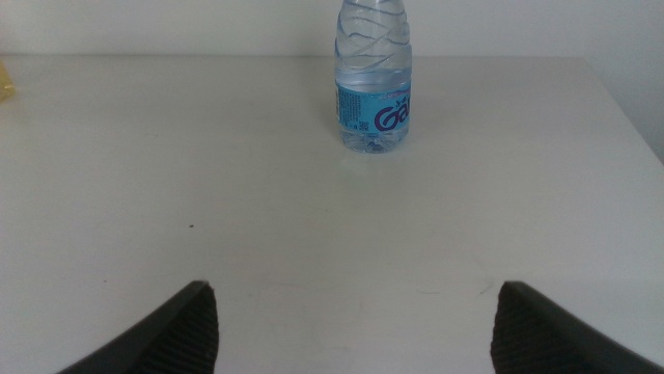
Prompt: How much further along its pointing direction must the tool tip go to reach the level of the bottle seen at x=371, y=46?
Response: About 293 mm.

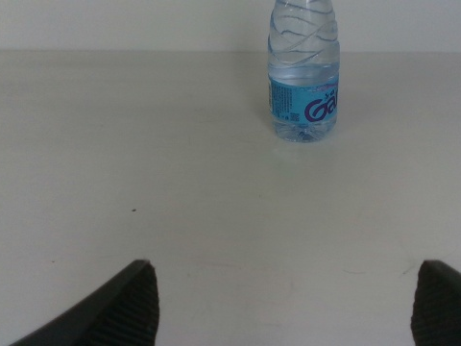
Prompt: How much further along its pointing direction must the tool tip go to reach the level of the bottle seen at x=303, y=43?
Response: About 292 mm.

